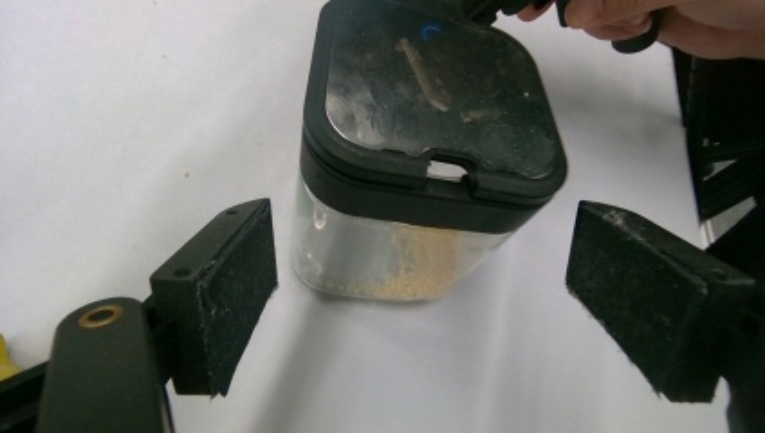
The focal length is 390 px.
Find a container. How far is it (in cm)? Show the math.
Pixel: (433, 157)
Opposite edges: (302, 143), (564, 169)
Span in the image = sqrt((564 - 302)**2 + (169 - 143)**2) = 263 px
Real span ~ 7.3 cm
Depth = focal length * real span / span in the image = 390 * 7.3 / 263 = 10.8 cm
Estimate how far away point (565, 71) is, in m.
0.291
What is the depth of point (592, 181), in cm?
23.8
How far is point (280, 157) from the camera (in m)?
0.193
